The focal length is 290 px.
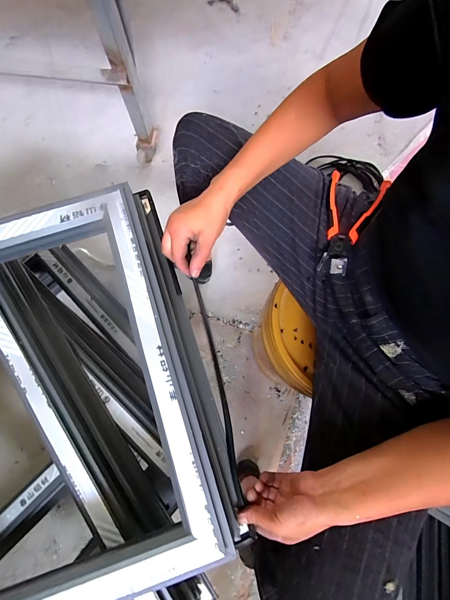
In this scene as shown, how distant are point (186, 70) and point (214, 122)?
3.085 ft

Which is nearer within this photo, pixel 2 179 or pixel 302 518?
pixel 302 518

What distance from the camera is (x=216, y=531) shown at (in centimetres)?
32.0

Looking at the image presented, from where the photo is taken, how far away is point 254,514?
363 mm

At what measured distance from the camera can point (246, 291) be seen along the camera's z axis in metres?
0.96

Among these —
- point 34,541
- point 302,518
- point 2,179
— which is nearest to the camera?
point 302,518

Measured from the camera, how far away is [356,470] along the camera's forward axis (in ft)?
1.13

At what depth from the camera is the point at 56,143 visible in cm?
120.8

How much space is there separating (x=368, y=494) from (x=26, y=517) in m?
0.69

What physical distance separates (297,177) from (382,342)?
0.29m

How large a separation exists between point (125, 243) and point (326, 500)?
0.41m

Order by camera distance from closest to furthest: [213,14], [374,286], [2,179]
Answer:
[374,286]
[2,179]
[213,14]

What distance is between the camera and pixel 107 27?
0.67m

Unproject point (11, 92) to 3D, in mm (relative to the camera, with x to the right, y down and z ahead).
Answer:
(-829, -806, 1109)

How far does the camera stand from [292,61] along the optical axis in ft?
4.21

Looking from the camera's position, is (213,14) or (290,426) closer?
(290,426)

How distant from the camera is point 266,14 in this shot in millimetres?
1261

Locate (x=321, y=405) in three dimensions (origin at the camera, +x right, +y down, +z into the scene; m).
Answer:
(0.153, 0.167, 0.451)

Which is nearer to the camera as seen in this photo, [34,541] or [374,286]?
[374,286]

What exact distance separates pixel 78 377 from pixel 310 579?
17.17 inches

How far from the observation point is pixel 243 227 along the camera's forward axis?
0.51m

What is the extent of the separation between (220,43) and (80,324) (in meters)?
1.34

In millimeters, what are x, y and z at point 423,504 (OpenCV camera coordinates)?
(217, 224, 312)
